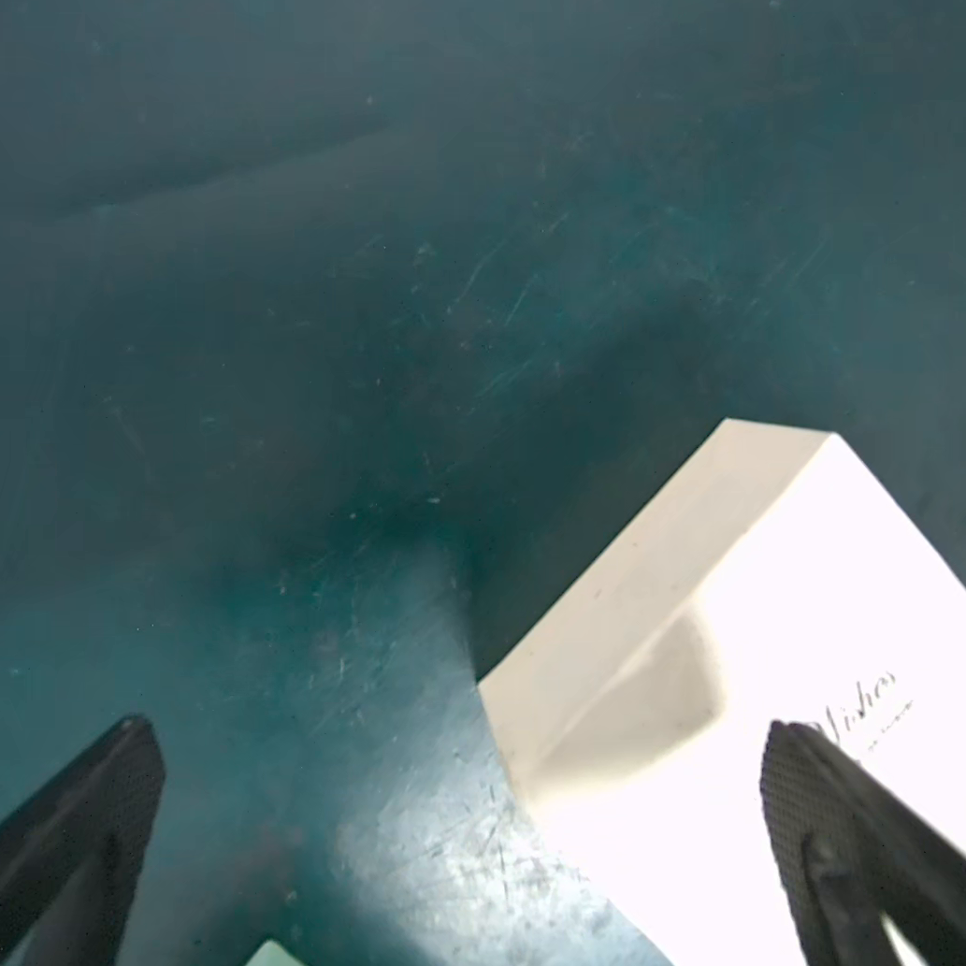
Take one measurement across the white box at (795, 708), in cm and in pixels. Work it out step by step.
Physical span ≈ 7.8 cm
Edges: (589, 878), (954, 577)
Span in the image = √((954 − 589)² + (878 − 577)²) = 473 px
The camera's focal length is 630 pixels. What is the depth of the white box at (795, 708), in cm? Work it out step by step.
Distance = focal length × physical span ÷ span in the image = 630 × 7.8 ÷ 473 = 10.4 cm
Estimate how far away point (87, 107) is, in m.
0.123
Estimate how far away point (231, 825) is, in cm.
13.1
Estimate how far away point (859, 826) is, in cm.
7.5
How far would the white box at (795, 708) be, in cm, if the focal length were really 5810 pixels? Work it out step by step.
Distance = focal length × physical span ÷ span in the image = 5810 × 7.8 ÷ 473 = 95.8 cm
